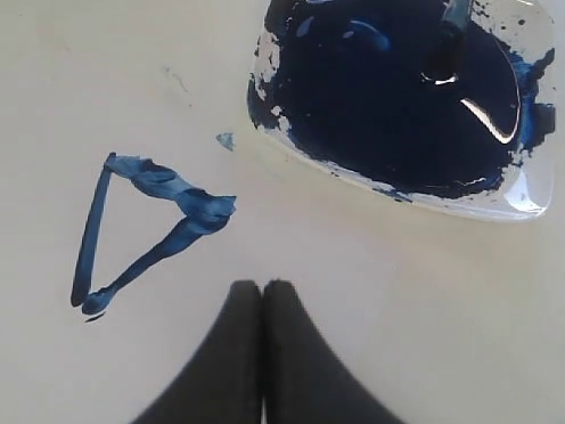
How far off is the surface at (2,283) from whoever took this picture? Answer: 32 centimeters
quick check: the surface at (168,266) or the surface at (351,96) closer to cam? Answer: the surface at (168,266)
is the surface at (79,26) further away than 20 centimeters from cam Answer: yes
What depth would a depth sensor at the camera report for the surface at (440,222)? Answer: 40 centimeters
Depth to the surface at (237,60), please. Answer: 42 centimeters
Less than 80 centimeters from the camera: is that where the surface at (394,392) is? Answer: yes
